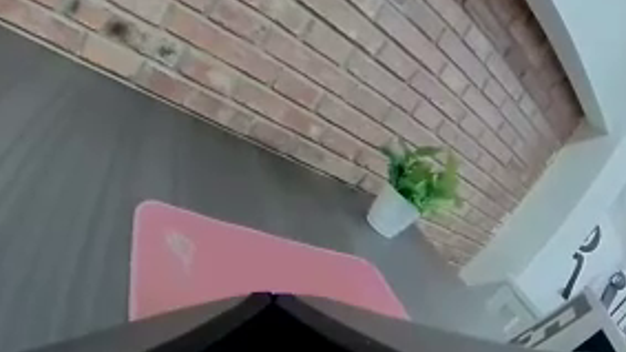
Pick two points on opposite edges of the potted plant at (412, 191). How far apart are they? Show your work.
Physical size: about 15.3 cm
Edge pixels: (412, 149), (412, 222)
Apparent size = 222 - 149 = 73 px
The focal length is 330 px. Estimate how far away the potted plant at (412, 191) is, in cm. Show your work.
Distance from the camera = focal length * physical size / apparent size = 330 * 15.3 / 73 = 69.2 cm
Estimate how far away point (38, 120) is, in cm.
35.3
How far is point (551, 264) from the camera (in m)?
1.108
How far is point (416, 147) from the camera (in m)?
0.866
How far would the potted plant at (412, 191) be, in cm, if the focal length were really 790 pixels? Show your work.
Distance from the camera = focal length * physical size / apparent size = 790 * 15.3 / 73 = 165.6 cm
